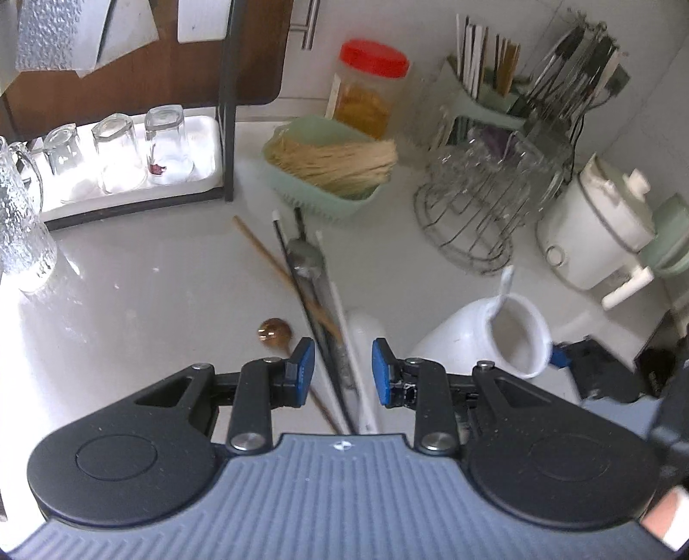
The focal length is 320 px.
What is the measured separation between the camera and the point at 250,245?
336 millimetres

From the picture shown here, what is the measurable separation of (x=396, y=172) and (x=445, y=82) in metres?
0.167

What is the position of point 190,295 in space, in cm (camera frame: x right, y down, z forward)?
(-14.8, 2.3, 28.9)

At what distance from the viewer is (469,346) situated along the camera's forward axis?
214mm

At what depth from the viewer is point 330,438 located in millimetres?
61

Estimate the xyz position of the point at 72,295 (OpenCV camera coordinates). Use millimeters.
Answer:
(-280, 25, 246)

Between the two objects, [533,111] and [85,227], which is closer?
[85,227]

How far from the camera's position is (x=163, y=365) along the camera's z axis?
0.811 ft

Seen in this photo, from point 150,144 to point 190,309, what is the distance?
0.198 m

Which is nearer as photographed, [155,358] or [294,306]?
[155,358]

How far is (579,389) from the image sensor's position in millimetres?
182

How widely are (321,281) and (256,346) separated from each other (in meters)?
0.094

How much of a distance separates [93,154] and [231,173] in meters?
0.191

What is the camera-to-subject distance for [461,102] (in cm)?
40.8

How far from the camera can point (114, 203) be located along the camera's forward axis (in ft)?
0.974

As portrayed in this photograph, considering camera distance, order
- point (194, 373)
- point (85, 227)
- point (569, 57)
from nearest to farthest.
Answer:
point (194, 373) < point (85, 227) < point (569, 57)

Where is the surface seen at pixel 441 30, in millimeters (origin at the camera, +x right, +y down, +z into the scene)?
(150, -370, 379)

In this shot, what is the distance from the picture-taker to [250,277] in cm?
31.8

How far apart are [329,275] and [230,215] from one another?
134 mm

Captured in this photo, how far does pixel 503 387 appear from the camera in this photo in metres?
0.084

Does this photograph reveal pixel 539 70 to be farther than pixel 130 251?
Yes

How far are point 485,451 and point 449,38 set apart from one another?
21.45 inches

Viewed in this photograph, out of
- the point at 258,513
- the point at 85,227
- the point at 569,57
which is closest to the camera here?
the point at 258,513
